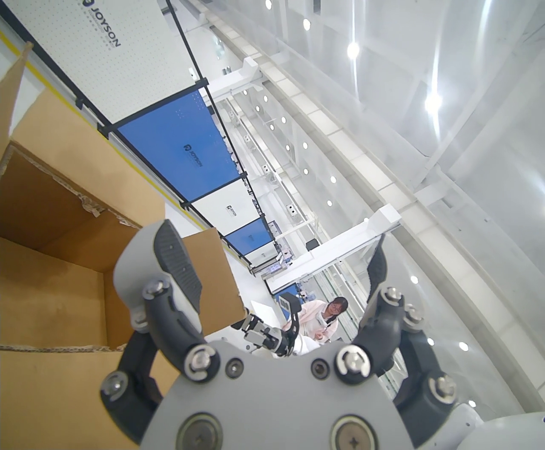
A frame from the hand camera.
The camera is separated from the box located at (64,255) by 0.36 m.
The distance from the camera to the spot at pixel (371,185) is 8.65 m.
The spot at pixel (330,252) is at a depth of 8.30 m.
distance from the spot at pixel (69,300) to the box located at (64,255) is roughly 0.08 m
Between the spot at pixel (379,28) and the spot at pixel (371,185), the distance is 5.63 m.
